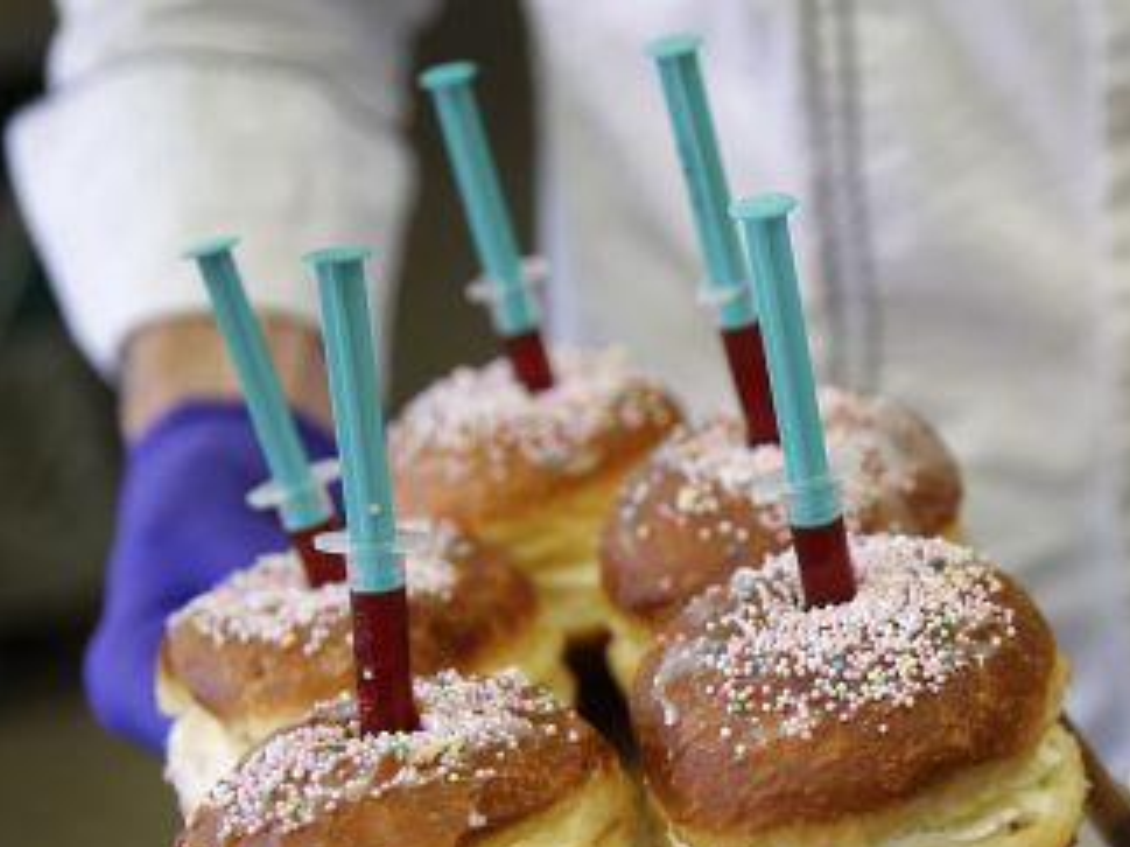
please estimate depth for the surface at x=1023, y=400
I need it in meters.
1.019
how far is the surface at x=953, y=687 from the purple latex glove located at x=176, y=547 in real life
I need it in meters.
0.241
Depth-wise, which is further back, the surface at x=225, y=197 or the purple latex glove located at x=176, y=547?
surface at x=225, y=197
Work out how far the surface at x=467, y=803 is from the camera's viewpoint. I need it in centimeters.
66.7
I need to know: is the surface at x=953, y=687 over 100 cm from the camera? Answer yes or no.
no
